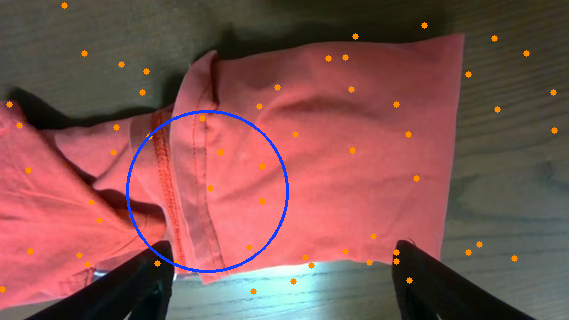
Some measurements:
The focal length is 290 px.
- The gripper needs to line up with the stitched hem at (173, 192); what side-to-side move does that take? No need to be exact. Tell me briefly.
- Roughly 0.07m left.
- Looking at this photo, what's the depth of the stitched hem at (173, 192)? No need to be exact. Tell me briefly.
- Roughly 0.19m from the viewpoint.
